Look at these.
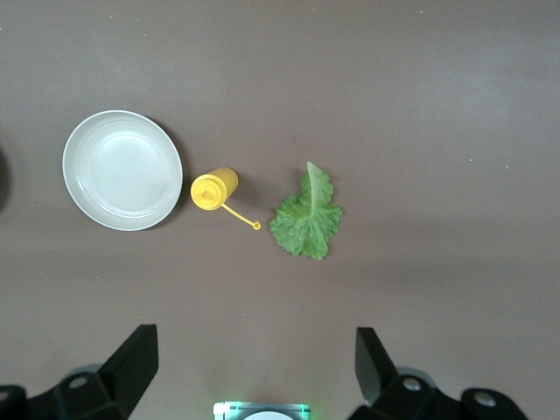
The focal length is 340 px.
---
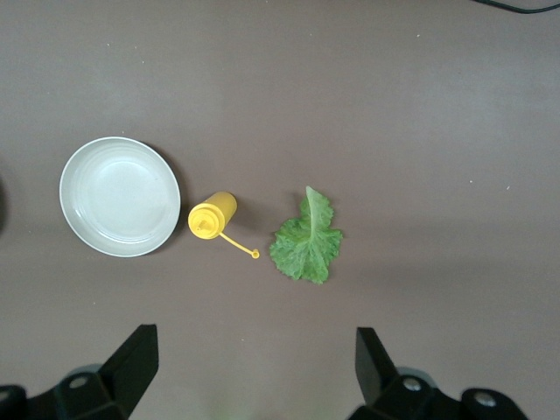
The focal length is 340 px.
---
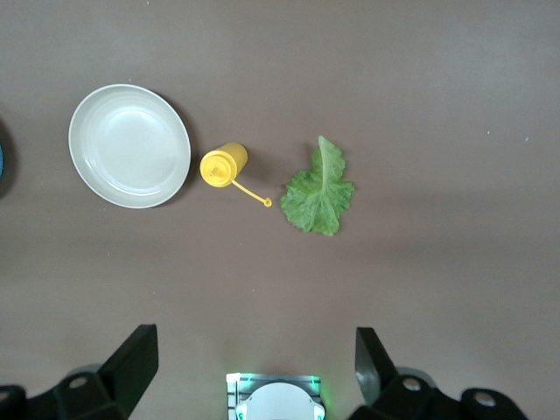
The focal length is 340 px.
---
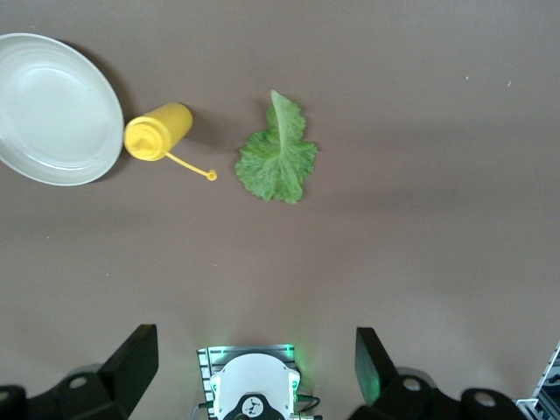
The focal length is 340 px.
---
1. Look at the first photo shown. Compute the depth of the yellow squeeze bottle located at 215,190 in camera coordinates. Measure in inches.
17.0 inches
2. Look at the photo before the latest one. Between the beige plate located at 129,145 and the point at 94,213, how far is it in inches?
5.7 inches
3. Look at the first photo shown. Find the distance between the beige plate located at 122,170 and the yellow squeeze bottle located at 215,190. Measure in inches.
9.3 inches
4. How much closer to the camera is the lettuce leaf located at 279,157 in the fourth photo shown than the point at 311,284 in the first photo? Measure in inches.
5.1 inches
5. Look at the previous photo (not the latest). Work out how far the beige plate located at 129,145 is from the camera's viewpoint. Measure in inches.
22.1 inches
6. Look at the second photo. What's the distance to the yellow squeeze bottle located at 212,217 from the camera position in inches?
16.8 inches
